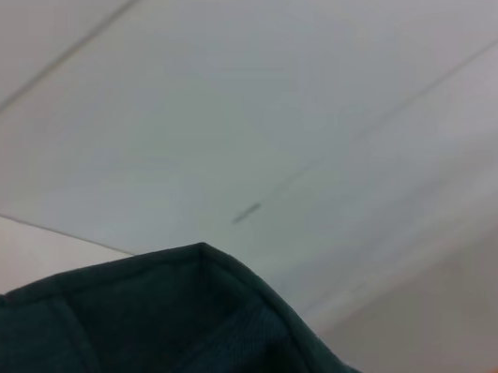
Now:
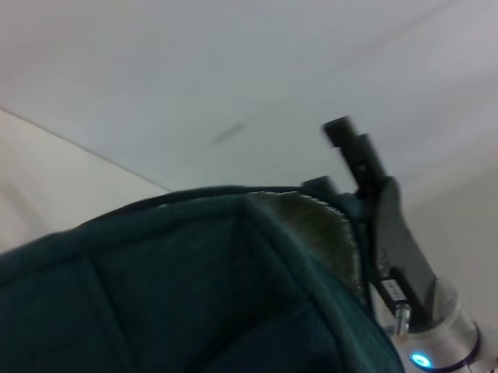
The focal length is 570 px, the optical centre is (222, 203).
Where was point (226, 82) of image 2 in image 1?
[235, 169]
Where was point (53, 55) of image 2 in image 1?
[61, 167]
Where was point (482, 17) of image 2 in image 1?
[490, 79]
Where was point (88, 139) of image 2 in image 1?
[102, 235]
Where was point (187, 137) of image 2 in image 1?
[201, 222]
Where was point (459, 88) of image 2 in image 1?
[475, 145]
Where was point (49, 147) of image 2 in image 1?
[62, 251]
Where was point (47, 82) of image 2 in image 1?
[56, 191]
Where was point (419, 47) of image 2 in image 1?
[429, 113]
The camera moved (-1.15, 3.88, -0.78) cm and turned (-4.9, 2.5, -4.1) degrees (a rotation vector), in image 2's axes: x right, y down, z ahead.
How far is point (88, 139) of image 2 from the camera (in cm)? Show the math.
Same point in image 1: (102, 235)
Lens distortion: small
Corrected for the turn = (102, 235) rotated by (4.9, -2.5, 4.1) degrees = (76, 177)
Shift in y = 177 - 139 = 38 px
Pixels from centre = 177 - 203 = -26 px
Depth = (focal length * move down - pixels from centre * move ahead) / shift = (570 * 3.88 - (-26) * (-0.78)) / 38 = (2211.6 - 20.28) / 38 = 2191.32 / 38 = 57.7 cm
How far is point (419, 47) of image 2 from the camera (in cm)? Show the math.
Same point in image 1: (429, 113)
Lens distortion: small
Corrected for the turn = (429, 113) rotated by (4.9, -2.5, 4.1) degrees = (412, 78)
Shift in y = 78 - 47 = 31 px
Pixels from centre = 78 - 203 = -125 px
Depth = (focal length * move down - pixels from centre * move ahead) / shift = (570 * 3.88 - (-125) * (-0.78)) / 31 = (2211.6 - 97.5) / 31 = 2114.1 / 31 = 68.2 cm
